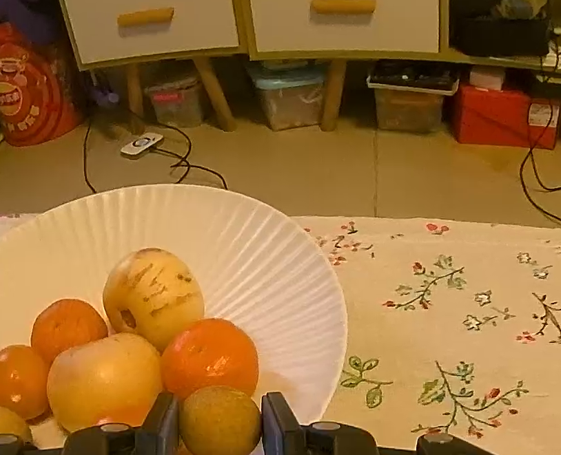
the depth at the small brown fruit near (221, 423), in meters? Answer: 0.135 m
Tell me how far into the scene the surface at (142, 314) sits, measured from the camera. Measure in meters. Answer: 0.212 m
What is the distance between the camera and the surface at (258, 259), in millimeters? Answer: 251 mm
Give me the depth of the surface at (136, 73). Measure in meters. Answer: 1.070 m
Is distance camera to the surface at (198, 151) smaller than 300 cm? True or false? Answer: True
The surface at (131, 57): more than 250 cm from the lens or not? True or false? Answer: False
